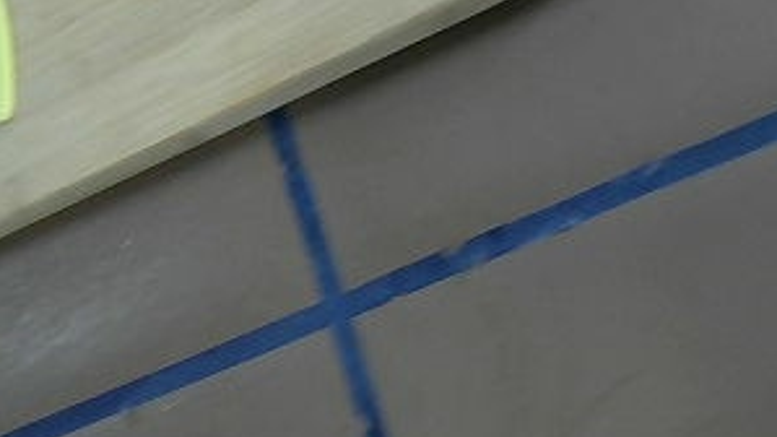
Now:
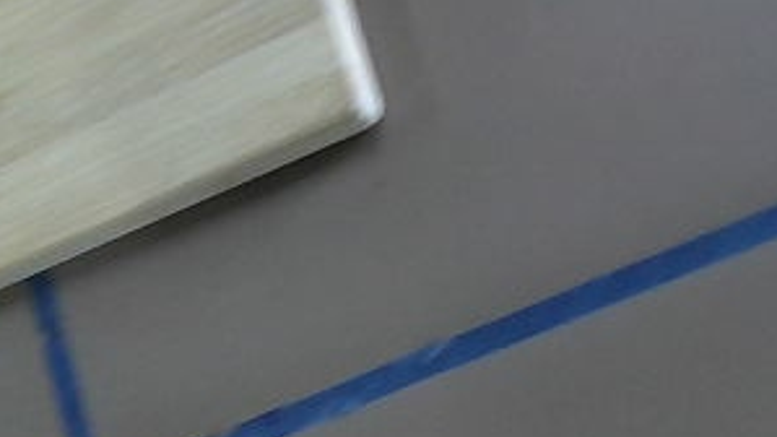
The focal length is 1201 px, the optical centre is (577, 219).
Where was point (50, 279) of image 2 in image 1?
[287, 115]
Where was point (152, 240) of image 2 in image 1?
[379, 76]
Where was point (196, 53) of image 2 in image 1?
out of view
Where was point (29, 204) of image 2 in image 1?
[270, 44]
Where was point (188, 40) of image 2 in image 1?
out of view
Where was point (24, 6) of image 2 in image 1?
out of view
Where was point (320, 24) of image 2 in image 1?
out of view
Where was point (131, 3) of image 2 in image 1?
out of view
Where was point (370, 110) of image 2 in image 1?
out of view
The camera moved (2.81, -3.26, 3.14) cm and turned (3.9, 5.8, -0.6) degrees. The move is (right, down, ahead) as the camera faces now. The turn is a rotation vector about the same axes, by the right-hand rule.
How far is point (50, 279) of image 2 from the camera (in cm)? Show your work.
Match in image 1: (287, 115)
Lens distortion: small
With the camera's turn undone = (287, 115) rotated by (-3.9, -5.8, 0.6) degrees = (157, 191)
Disparity in x = 157 − 50 = 107 px
Pixels from centre = 157 − 577 = -420 px
Depth = (focal length × move right − pixels from centre × move ahead) ÷ disparity = (1201 × 2.81 − (-420) × 3.14) ÷ 107 = (3374.81 − (-1318.8)) ÷ 107 = 4693.61 ÷ 107 = 43.9 cm
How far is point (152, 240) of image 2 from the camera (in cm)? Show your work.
Match in image 1: (379, 76)
Lens distortion: small
With the camera's turn undone = (379, 76) rotated by (-3.9, -5.8, 0.6) degrees = (254, 153)
Disparity in x = 254 − 152 = 102 px
Pixels from centre = 254 − 577 = -323 px
Depth = (focal length × move right − pixels from centre × move ahead) ÷ disparity = (1201 × 2.81 − (-323) × 3.14) ÷ 102 = (3374.81 − (-1014.22)) ÷ 102 = 4389.03 ÷ 102 = 43.0 cm
